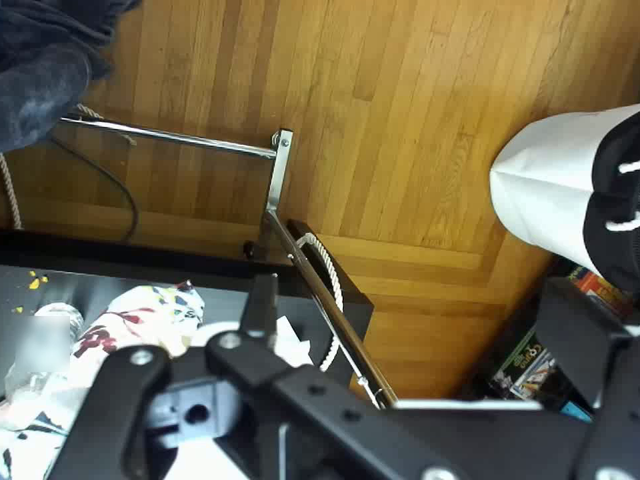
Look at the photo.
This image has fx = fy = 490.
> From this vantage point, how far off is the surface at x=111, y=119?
Estimated at 103.0 centimeters.
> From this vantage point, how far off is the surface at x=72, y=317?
Estimated at 66.3 centimeters.
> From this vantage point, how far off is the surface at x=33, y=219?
Estimated at 105.7 centimeters.
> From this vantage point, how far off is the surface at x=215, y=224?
Estimated at 117.9 centimeters.
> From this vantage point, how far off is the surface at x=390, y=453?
Estimated at 7.3 centimeters.
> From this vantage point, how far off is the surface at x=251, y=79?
Estimated at 108.9 centimeters.
